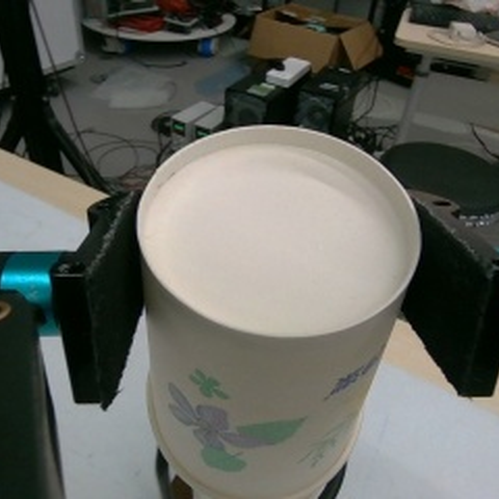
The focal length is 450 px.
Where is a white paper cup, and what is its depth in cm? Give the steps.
Position in the image: (279, 225)
Opposite edges: (146, 312), (396, 312)
Apparent size = 396 − 146 = 250 px
True size ≈ 4.9 cm
Depth = focal length × true size / apparent size = 450 × 4.9 / 250 = 8.8 cm
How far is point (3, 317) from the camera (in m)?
0.068
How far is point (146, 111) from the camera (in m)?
2.282
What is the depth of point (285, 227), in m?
0.091
